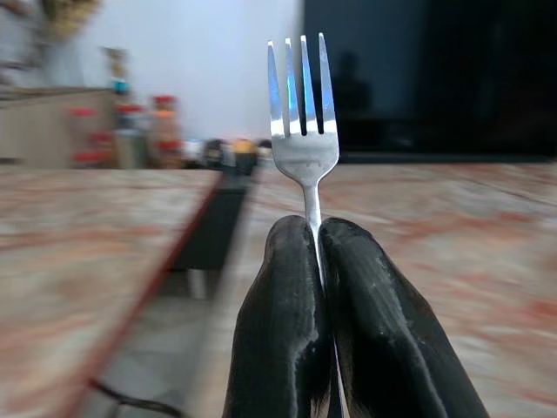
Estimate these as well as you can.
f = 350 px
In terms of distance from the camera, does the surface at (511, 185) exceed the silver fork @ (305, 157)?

Yes.

